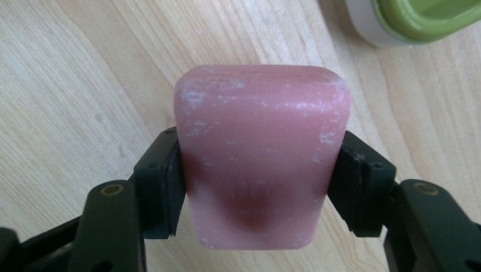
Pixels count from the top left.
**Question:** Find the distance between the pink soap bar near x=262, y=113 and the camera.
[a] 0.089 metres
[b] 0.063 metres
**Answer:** [b]

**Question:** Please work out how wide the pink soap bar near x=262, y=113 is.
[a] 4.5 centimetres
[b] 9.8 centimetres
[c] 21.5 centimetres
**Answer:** [a]

